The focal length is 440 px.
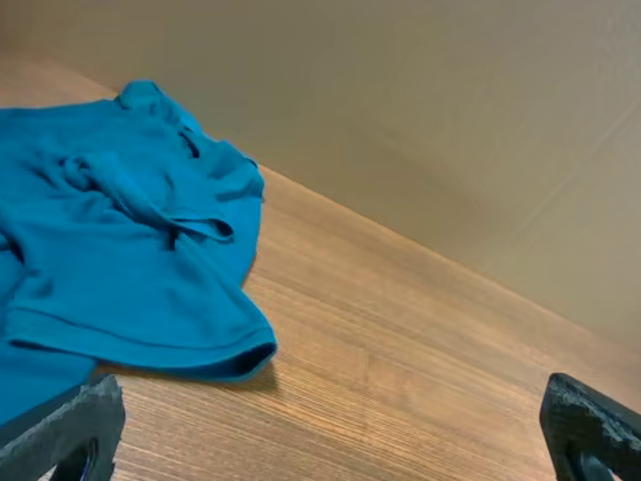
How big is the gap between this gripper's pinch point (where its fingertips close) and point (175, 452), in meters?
0.19

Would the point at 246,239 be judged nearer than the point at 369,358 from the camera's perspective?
No

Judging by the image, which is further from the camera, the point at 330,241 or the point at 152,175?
the point at 330,241

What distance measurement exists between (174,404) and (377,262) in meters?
0.32

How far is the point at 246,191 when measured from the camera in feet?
1.66

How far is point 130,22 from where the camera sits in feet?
1.79

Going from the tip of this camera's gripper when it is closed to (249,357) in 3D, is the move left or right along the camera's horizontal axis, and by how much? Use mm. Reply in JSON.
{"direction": "left", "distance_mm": 51}

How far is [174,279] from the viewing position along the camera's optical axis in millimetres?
332

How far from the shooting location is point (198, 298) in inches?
12.65

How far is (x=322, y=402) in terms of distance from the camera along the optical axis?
321 millimetres

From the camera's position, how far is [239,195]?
49.6 cm

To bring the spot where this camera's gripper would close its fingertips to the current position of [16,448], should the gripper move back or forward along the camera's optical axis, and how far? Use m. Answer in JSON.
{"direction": "back", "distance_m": 0.029}

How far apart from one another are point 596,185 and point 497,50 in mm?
228

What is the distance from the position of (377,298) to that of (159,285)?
23.5 centimetres

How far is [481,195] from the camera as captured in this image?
0.59 metres

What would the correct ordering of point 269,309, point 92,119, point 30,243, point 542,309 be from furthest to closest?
point 542,309 → point 92,119 → point 269,309 → point 30,243

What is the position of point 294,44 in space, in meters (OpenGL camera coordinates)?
(-0.032, 0.240, -0.531)

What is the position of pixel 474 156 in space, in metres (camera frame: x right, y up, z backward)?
(0.205, 0.111, -0.568)

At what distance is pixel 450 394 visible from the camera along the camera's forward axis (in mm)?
395

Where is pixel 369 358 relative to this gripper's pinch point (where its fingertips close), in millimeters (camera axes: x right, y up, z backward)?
(41, -71, -290)

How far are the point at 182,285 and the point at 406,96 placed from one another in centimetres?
37.0

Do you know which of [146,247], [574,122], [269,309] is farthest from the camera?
[574,122]

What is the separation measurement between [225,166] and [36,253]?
0.826 feet

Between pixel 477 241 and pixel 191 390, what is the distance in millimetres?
478

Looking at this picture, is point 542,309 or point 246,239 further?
point 542,309

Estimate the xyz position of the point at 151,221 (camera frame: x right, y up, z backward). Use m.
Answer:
(-0.140, 0.016, -0.364)

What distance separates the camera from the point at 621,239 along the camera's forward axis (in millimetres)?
595
